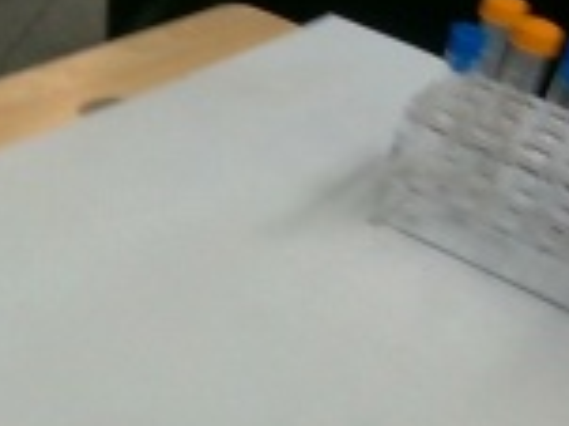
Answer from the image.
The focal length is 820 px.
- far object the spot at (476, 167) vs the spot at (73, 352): spot at (476, 167)
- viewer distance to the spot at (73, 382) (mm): 324
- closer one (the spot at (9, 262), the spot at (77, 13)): spot at (9, 262)
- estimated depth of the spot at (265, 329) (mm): 371
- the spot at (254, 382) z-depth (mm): 343
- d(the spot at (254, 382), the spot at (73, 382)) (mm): 75
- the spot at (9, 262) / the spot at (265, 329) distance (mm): 124
